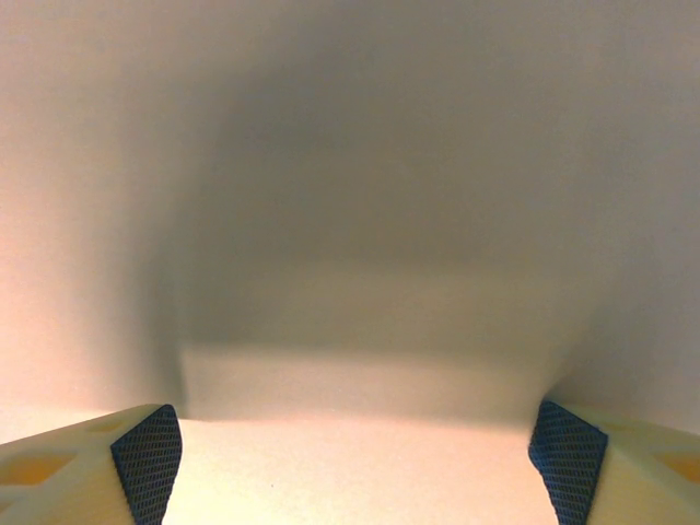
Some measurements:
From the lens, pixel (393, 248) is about nine centimetres away.
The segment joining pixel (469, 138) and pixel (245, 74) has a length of four centimetres.
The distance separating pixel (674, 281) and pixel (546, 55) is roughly five centimetres.
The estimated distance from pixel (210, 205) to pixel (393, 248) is four centimetres.
